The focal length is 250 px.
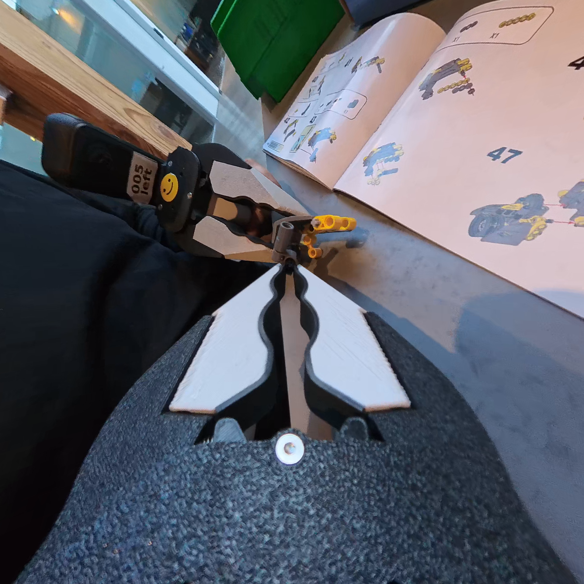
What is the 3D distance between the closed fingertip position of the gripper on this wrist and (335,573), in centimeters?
12.9

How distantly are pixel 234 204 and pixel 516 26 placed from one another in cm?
21.2

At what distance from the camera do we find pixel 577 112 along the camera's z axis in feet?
0.350

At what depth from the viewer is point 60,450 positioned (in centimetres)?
16.9

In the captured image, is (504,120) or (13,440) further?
(13,440)

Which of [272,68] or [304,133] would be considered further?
[272,68]

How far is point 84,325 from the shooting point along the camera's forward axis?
20.4cm

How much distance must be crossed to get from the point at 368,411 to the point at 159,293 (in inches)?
9.71

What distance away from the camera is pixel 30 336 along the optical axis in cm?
18.0

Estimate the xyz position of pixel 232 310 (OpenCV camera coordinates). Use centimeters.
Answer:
(-2.4, 0.7, 9.8)

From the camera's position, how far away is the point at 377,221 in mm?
166

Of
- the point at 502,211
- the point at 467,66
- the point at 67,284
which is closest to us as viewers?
the point at 502,211

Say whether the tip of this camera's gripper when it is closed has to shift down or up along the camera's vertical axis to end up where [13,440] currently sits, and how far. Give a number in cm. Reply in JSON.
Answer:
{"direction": "down", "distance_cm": 10.8}

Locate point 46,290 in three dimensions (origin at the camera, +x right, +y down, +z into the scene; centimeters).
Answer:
(-19.9, -0.1, 19.8)

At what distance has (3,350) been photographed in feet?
0.552

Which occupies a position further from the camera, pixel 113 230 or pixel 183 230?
pixel 113 230

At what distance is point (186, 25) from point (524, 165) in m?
6.437

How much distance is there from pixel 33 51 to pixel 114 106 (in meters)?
0.155

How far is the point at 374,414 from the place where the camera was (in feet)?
0.206

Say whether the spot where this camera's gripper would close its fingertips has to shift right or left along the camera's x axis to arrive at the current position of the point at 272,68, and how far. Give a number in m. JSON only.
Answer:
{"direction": "left", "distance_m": 0.026}

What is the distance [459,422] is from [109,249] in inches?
11.69

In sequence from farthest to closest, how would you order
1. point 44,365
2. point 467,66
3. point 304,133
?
point 304,133, point 44,365, point 467,66

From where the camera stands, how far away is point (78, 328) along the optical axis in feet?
0.655

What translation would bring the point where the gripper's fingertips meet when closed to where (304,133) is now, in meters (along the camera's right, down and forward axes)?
(0.013, -0.142, 0.090)

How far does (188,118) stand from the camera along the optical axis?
3.881 meters

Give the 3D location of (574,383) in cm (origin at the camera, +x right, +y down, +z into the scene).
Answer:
(9.7, 3.1, 8.4)
